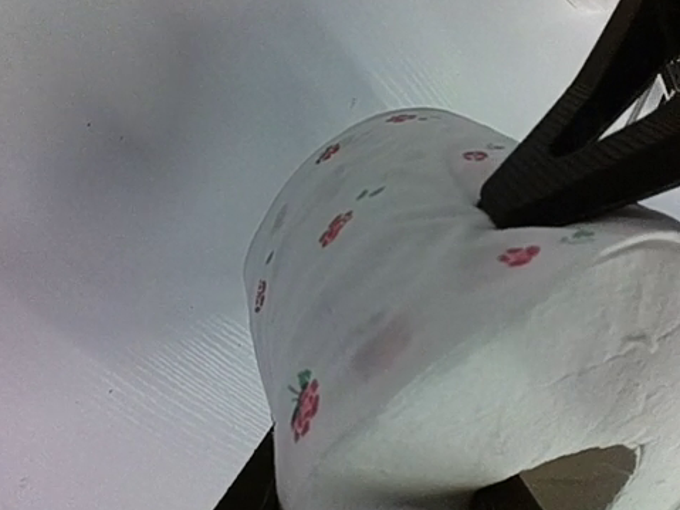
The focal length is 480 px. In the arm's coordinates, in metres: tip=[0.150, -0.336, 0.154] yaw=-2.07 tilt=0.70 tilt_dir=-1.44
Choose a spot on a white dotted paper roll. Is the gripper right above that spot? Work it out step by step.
White dotted paper roll: pixel (408, 328)
Going straight down, the gripper lands at: (204, 288)
Offset right in the image ≈ -0.013 m (measured parallel to the ground, though from here the point appears right of the landing spot)
Offset up in the image ≈ 0.036 m (measured parallel to the ground, though from here the point appears below the landing spot)
Image right, in the arm's axes = (cos(yaw), sin(yaw)) = (cos(-2.07), sin(-2.07)) = (-0.479, -0.878)
Image up, in the arm's axes = (-sin(yaw), cos(yaw)) = (0.878, -0.479)
Move = offset right × image right + offset up × image up = -0.013 × (-0.479, -0.878) + 0.036 × (0.878, -0.479) = (0.038, -0.006) m
Target = tip + move = (0.150, -0.336) + (0.038, -0.006) = (0.188, -0.342) m
Distance to move = √(0.038² + (-0.006)²) = 0.038 m
Lined up (within 0.02 m)? 0.038 ≥ 0.02, so no
